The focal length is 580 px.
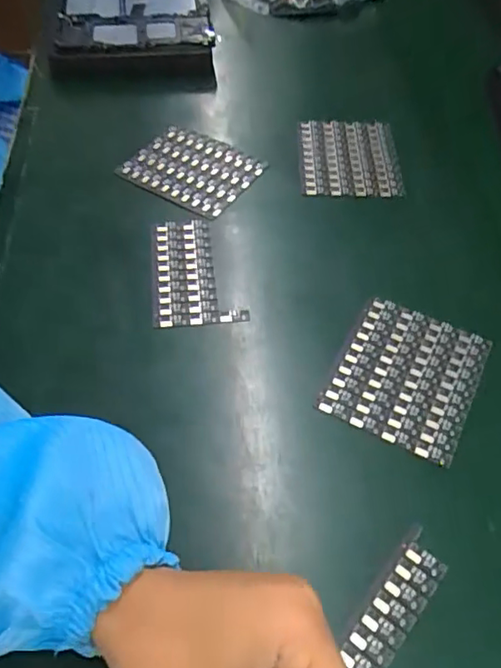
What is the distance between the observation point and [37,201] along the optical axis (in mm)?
448

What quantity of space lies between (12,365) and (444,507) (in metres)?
0.267

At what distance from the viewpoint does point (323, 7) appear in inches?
26.62

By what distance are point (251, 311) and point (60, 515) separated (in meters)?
0.196

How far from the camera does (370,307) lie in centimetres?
39.4

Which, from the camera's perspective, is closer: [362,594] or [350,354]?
[362,594]

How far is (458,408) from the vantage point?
35.1 centimetres

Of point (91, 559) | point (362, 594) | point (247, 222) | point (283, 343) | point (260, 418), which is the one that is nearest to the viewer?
point (91, 559)

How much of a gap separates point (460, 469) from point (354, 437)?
0.198 ft

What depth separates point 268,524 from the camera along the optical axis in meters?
0.307

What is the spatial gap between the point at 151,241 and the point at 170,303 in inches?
2.24

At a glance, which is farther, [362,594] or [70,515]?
[362,594]

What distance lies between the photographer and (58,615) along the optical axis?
0.733 ft

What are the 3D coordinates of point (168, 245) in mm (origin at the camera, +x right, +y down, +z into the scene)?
(-60, -64, 424)

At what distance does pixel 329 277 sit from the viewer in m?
0.408

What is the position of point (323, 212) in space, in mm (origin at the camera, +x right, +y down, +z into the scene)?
(56, -94, 451)

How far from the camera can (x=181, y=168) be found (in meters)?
0.481

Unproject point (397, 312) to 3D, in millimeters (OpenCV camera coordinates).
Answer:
(99, -15, 393)

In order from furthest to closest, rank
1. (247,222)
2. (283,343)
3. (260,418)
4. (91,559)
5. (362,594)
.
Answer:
1. (247,222)
2. (283,343)
3. (260,418)
4. (362,594)
5. (91,559)

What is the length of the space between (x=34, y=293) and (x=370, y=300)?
22.9 centimetres

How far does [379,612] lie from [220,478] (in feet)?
0.336

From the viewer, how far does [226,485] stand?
1.043 ft
